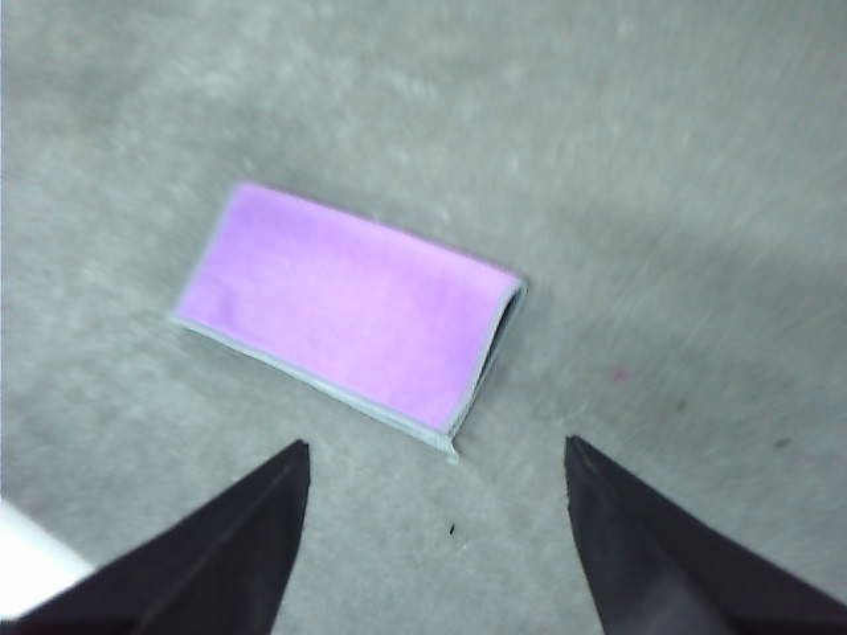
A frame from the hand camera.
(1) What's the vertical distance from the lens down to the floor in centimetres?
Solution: Approximately 36 centimeters.
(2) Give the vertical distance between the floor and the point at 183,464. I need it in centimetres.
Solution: Approximately 0 centimeters.
